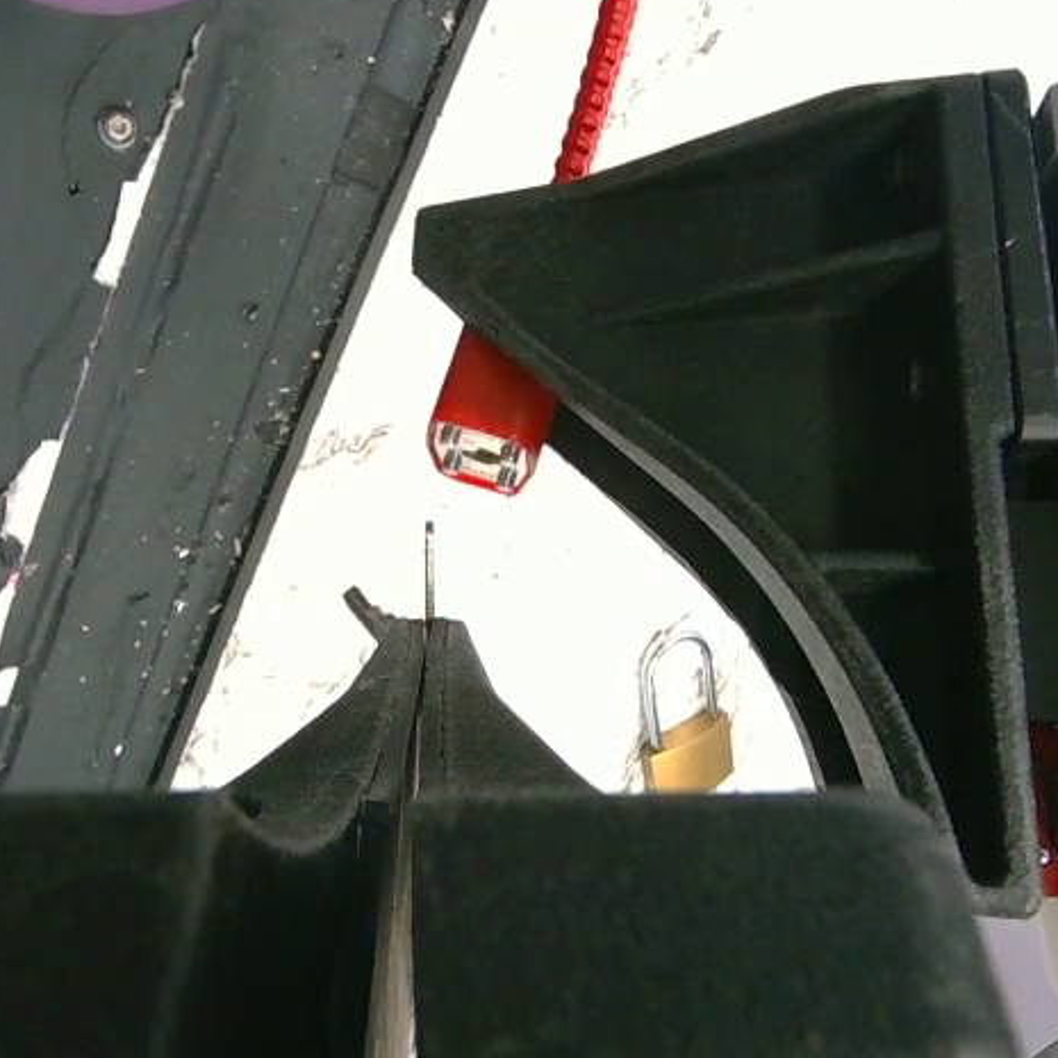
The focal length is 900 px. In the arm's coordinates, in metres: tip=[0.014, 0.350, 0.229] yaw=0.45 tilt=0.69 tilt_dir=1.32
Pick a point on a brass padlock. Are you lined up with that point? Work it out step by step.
Brass padlock: at (692, 756)
Where the gripper would land if it went straight down: (173, 388)
Error right in the image ≈ 0.256 m
Error up in the image ≈ -0.240 m
Image right, in the arm's axes = (cos(yaw), sin(yaw)) = (cos(0.45), sin(0.45)) = (0.900, 0.435)
Image up, in the arm's axes = (-sin(yaw), cos(yaw)) = (-0.435, 0.900)
Move = error right × image right + error up × image up = 0.256 × (0.900, 0.435) + (-0.240) × (-0.435, 0.900) = (0.335, -0.105) m
Target = tip + move = (0.014, 0.350) + (0.335, -0.105) = (0.349, 0.245) m
Distance to move = √(0.335² + (-0.105)²) = 0.351 m
Lined up (within 0.02 m)? 0.351 ≥ 0.02, so no
